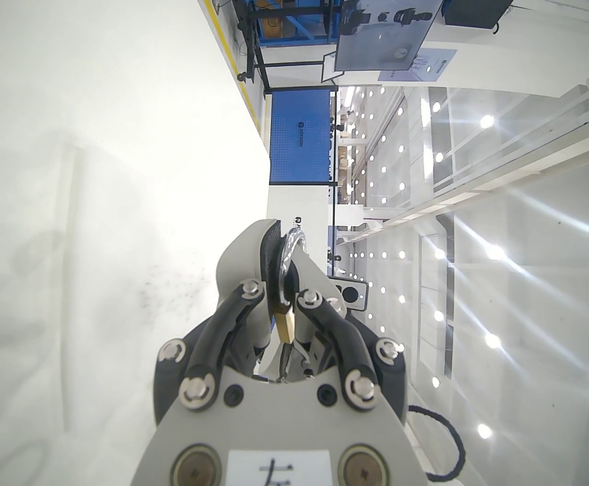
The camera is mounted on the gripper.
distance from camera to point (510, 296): 3181 mm
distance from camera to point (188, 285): 282 mm
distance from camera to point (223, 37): 1927 mm
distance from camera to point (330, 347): 77 mm
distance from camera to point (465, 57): 2627 mm
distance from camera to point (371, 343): 78 mm
